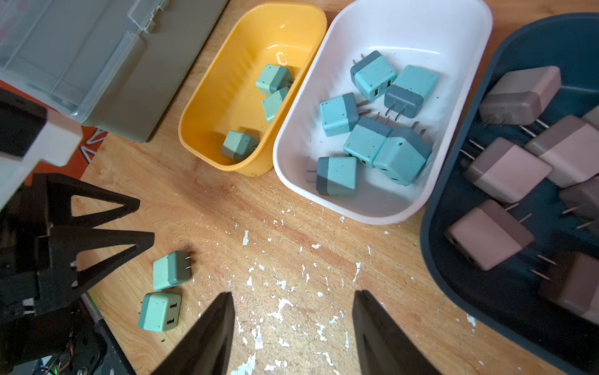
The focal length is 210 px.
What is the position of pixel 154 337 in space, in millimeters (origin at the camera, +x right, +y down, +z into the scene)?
(-200, 208, 303)

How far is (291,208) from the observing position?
286mm

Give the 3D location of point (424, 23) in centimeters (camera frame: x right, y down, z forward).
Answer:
(15.1, -17.0, 24.1)

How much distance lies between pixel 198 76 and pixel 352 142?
378mm

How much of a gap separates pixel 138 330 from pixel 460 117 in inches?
19.52

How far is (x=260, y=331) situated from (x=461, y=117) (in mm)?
313

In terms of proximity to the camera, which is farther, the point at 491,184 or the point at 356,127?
the point at 356,127

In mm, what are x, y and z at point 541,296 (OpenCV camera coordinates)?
(206, 87, 174)

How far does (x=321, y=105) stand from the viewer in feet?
0.921

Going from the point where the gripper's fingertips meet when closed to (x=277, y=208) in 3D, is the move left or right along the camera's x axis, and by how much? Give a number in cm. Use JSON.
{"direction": "left", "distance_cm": 2.2}

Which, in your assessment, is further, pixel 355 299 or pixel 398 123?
pixel 398 123

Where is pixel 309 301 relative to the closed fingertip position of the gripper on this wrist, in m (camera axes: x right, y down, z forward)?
(0.019, 0.077, 0.149)

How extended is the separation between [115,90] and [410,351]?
48.9 cm

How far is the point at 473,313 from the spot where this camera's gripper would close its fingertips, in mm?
136

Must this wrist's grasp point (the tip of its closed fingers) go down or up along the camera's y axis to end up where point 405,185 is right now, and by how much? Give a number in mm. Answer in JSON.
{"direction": "up", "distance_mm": 48}

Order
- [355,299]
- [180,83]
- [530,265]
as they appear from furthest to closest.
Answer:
[180,83] → [530,265] → [355,299]

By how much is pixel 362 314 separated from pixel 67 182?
263mm

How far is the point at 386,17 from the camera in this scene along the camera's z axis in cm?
25.6

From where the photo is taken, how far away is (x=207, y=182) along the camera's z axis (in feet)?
1.157

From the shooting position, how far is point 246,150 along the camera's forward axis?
30.6 centimetres

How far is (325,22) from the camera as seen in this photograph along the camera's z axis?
10.61 inches

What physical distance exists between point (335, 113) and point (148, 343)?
1.316 ft

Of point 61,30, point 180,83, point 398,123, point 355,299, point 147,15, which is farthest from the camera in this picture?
point 180,83

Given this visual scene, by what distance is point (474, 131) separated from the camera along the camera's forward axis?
22.5 cm

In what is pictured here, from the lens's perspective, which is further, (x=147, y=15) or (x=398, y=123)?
(x=147, y=15)

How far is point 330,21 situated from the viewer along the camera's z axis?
35.3cm

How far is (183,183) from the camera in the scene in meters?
0.372
